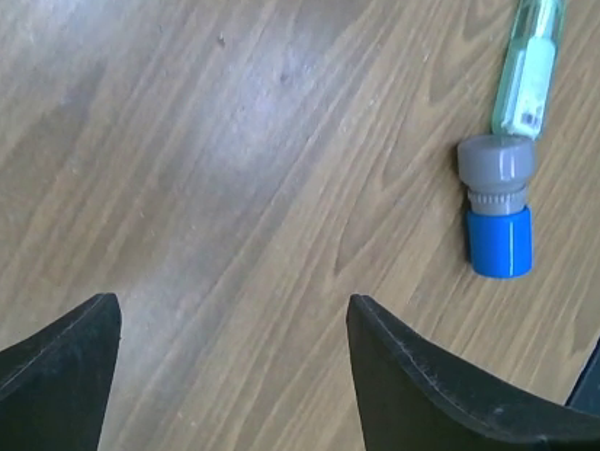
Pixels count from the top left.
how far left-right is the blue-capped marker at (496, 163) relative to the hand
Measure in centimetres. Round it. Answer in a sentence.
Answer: It comes to 11cm right.
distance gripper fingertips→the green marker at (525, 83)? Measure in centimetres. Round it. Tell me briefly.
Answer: Around 20cm, I'd say.
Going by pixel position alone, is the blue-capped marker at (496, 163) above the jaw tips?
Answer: Yes.
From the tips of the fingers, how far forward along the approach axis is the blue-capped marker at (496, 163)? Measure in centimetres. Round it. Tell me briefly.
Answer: Estimated 10cm.
